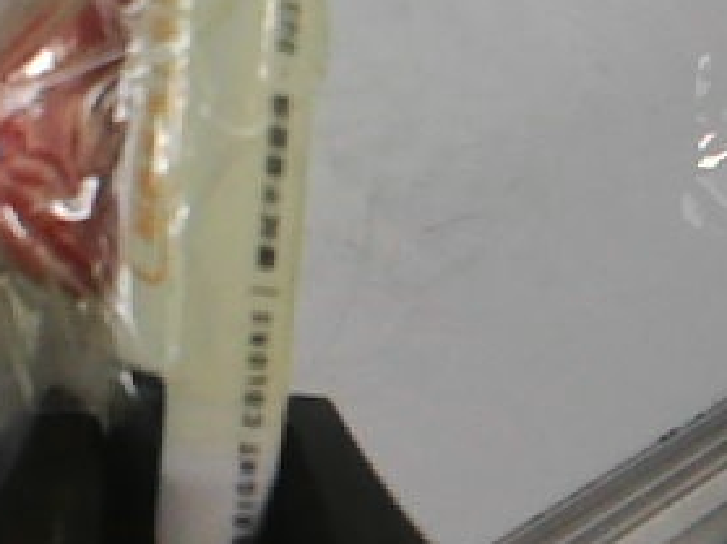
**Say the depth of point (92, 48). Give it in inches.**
4.3 inches

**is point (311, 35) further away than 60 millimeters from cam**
yes

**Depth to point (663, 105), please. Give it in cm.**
18.5 centimeters

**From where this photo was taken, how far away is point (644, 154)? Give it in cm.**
18.5 centimeters

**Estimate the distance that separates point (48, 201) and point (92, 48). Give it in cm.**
1.4 centimeters

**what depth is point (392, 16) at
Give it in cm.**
15.0 centimeters

